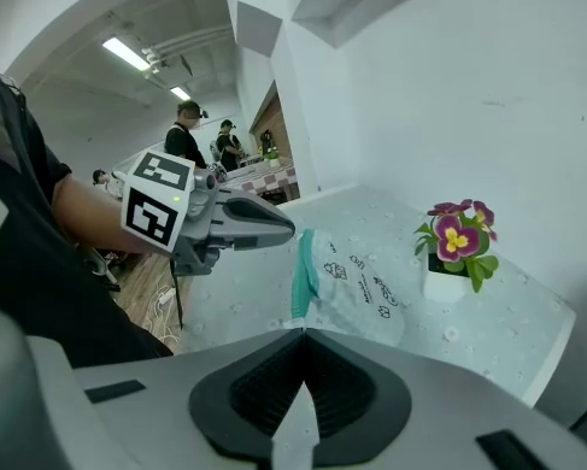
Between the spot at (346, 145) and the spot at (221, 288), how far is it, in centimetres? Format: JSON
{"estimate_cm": 74.0}

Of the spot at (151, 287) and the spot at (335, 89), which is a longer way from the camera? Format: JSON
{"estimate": "spot at (151, 287)"}

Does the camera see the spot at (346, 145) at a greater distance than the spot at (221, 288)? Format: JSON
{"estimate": true}

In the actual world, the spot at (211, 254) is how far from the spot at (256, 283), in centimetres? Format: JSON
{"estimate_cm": 17.2}

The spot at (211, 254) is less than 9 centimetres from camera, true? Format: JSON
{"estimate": false}

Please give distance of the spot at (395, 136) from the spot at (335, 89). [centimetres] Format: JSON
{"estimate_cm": 35.5}

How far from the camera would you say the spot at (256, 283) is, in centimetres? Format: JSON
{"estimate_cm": 36.7}

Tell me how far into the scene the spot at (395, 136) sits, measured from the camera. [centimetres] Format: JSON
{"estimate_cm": 48.9}

